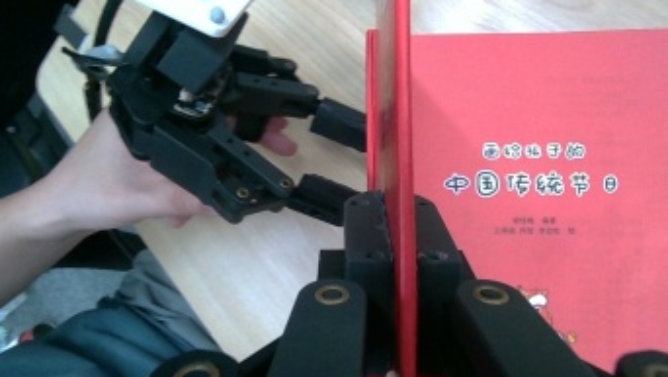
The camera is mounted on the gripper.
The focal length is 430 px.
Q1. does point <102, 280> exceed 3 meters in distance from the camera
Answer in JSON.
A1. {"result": false}

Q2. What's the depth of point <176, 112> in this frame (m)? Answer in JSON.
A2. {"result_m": 0.200}

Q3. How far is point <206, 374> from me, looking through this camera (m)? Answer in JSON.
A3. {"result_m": 0.055}

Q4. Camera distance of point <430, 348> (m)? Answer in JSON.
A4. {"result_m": 0.077}

